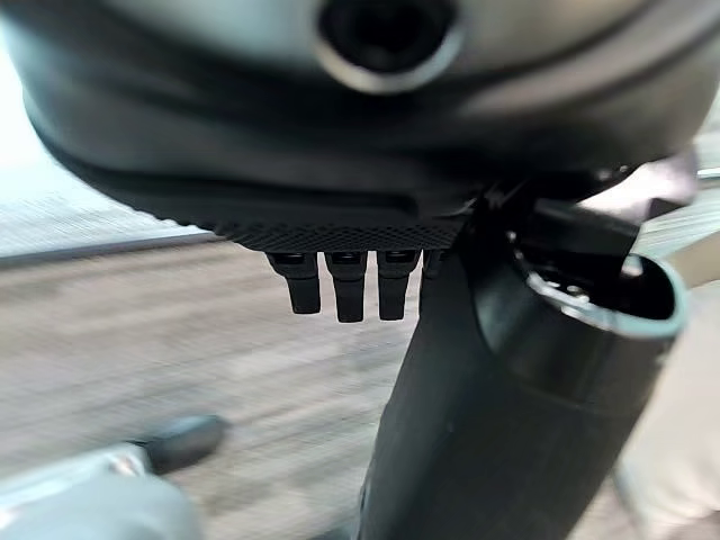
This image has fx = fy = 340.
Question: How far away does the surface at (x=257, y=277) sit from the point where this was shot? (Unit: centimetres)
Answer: approximately 59.2 centimeters

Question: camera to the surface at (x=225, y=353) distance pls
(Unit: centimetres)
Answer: approximately 55.2 centimeters

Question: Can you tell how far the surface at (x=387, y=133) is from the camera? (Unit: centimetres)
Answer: approximately 5.0 centimeters

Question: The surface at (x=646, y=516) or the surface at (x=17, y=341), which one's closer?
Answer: the surface at (x=17, y=341)

